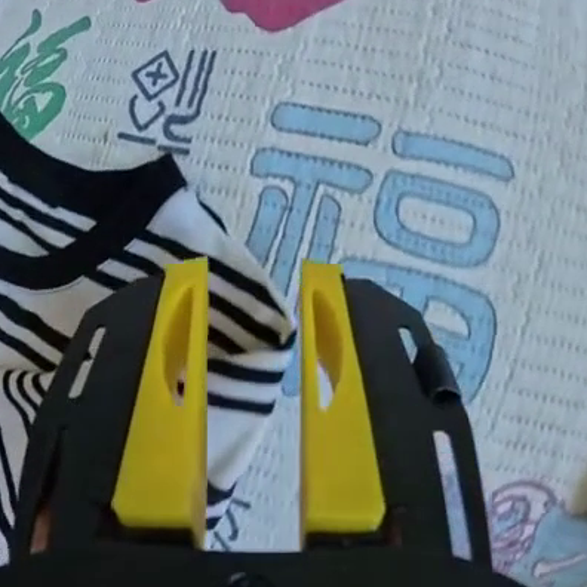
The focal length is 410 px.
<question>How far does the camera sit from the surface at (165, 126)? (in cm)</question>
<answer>Roughly 20 centimeters</answer>
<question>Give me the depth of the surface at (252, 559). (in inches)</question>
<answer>Roughly 2 inches</answer>
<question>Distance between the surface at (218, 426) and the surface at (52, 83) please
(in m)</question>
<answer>Roughly 0.23 meters</answer>
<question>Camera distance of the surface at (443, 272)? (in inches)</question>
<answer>Roughly 7 inches</answer>
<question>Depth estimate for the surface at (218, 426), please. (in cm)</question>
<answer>Roughly 17 centimeters</answer>
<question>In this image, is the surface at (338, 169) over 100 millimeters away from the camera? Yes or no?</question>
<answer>Yes</answer>
